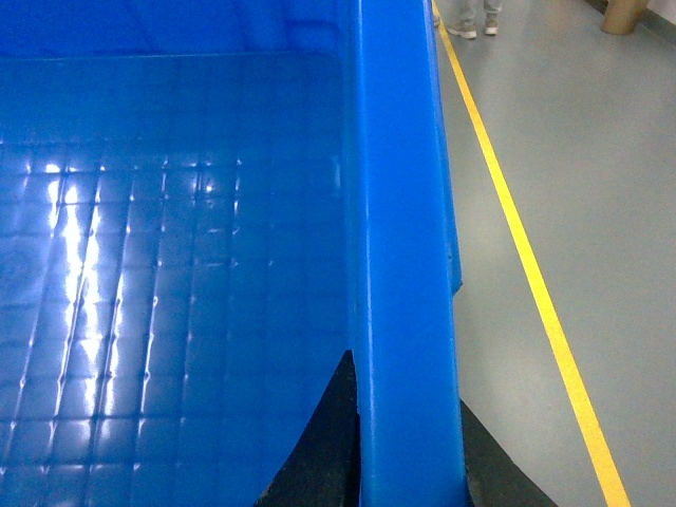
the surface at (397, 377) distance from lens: 68 millimeters.
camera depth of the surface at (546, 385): 1222 millimeters.
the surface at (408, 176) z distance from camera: 76 millimeters.
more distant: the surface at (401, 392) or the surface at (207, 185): The surface at (207, 185).
